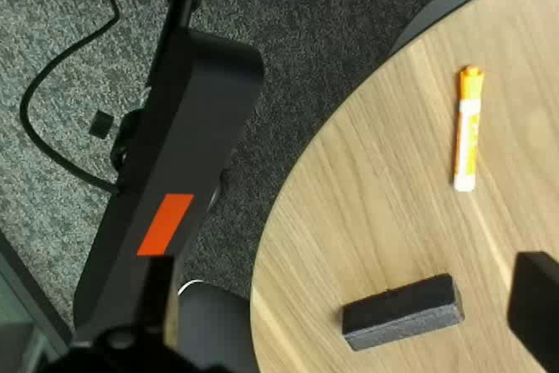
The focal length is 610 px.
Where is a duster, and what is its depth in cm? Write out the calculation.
Position in the image: (403, 312)
Edge pixels: (341, 330), (460, 296)
Span in the image = √((460 − 341)² + (330 − 296)²) = 124 px
True span ≈ 13.5 cm
Distance from the camera = focal length × true span / span in the image = 610 × 13.5 / 124 = 66.4 cm
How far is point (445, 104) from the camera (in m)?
0.57
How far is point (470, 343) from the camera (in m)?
0.72
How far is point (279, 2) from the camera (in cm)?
129.4
